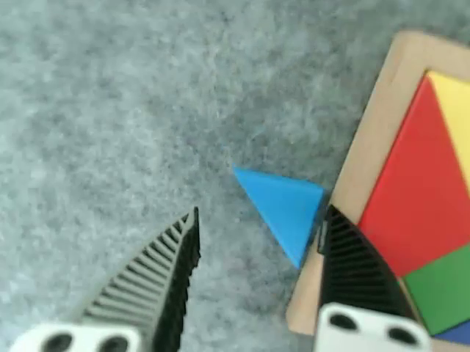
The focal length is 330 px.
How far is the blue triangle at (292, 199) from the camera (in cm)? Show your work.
True size ~ 2.3 cm
Edge pixels: (263, 219), (316, 184)
Size in the image = sqrt((316 - 263)**2 + (219 - 184)**2) = 64 px
Distance = focal length * true size / size in the image = 330 * 2.3 / 64 = 11.9 cm
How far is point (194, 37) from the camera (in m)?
0.112
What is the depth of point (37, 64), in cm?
11.2
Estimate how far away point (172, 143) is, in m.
0.122
